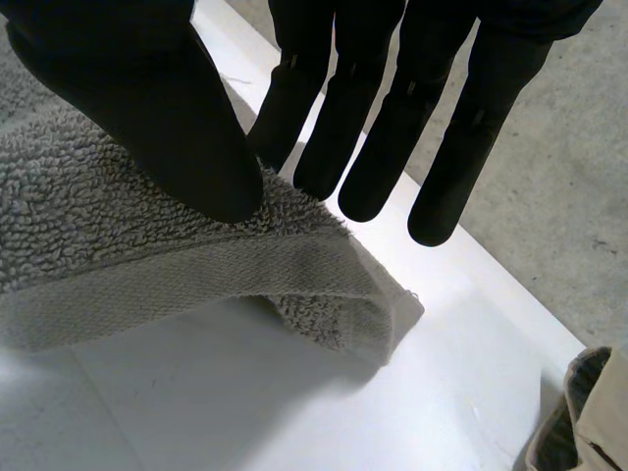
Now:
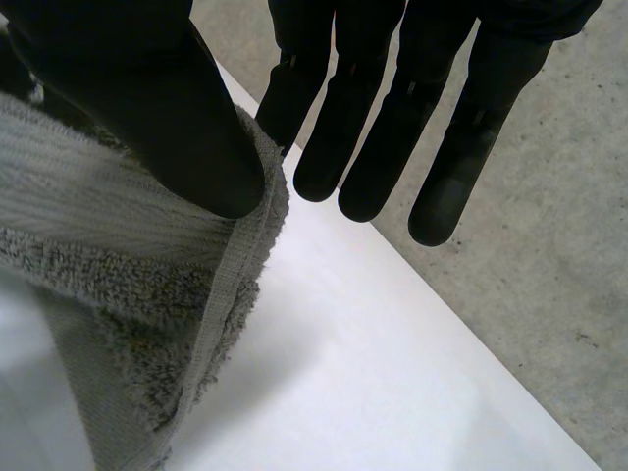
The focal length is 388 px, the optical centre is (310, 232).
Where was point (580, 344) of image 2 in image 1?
[597, 252]
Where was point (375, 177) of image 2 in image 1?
moved
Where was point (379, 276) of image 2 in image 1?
hidden
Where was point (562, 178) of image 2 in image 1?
[577, 73]
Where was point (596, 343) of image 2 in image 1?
[614, 250]
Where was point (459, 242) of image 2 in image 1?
hidden
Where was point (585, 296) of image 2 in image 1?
[602, 200]
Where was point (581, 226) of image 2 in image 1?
[598, 124]
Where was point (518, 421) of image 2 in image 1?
[519, 318]
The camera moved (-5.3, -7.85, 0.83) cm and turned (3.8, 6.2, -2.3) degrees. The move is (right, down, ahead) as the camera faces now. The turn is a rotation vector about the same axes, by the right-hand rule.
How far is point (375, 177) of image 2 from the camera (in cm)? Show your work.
Same point in image 1: it moved, so can't triangulate
Depth ≈ 13.2 cm
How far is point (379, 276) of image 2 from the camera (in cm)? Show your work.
Same point in image 1: hidden, so can't triangulate
Depth ≈ 44.3 cm
